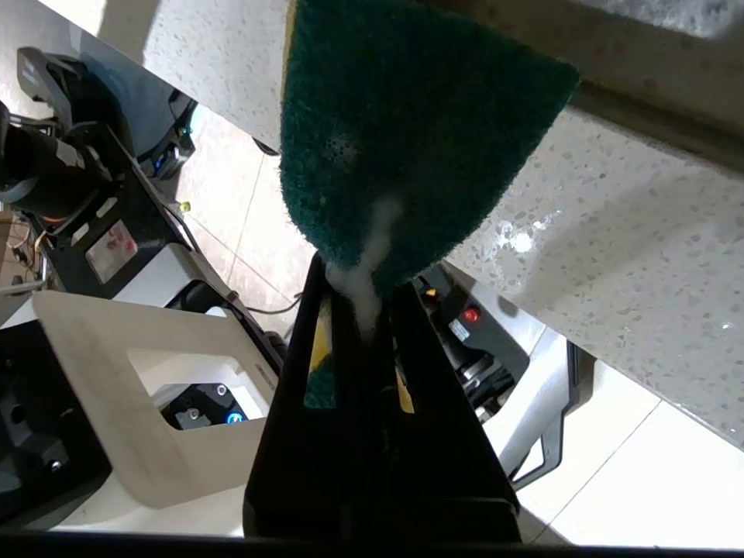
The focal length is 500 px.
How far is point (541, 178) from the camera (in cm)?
25.5
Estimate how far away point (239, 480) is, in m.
0.304
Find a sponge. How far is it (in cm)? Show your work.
Location: (425, 101)
Opposite edges: (286, 69), (490, 210)
Apparent size = √((490 - 286)² + (210 - 69)²) = 248 px
Real size ≈ 4.6 cm
Depth = focal length × real size / apparent size = 500 × 4.6 / 248 = 9.3 cm
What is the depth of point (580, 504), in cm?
113.1
